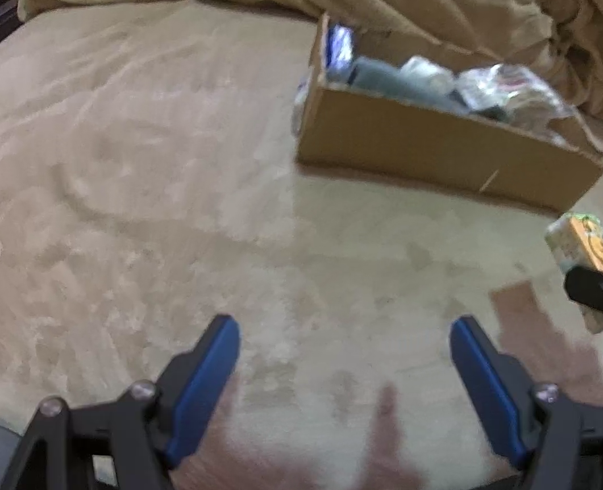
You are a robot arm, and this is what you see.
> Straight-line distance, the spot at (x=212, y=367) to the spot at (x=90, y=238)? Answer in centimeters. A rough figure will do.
Going straight from the spot at (x=212, y=367) to the spot at (x=90, y=238) covers 14cm.
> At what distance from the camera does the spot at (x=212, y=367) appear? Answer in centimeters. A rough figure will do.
The spot at (x=212, y=367) sits 10cm from the camera.
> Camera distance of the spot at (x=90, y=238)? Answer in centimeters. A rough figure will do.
In this image, the depth of the spot at (x=90, y=238) is roughly 19cm.
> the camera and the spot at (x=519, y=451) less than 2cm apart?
No.
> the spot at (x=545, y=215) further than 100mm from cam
Yes.
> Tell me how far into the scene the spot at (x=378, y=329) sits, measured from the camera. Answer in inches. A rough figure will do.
From where the picture was taken, the spot at (x=378, y=329) is about 7in away.
